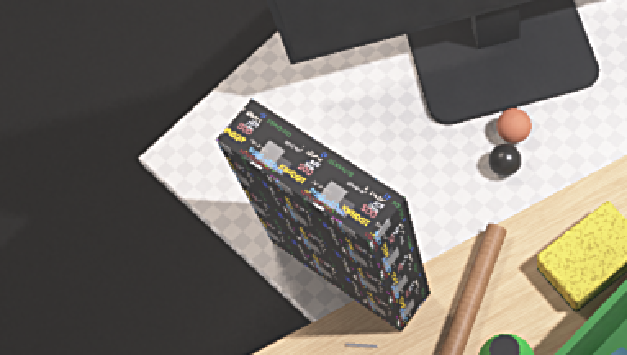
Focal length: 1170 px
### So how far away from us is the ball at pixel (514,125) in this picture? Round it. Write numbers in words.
Four feet

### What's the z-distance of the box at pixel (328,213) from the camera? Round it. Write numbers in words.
Four feet

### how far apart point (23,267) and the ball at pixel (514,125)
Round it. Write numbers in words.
Four feet

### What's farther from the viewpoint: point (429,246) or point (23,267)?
Point (23,267)

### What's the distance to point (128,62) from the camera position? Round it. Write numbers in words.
Eight feet

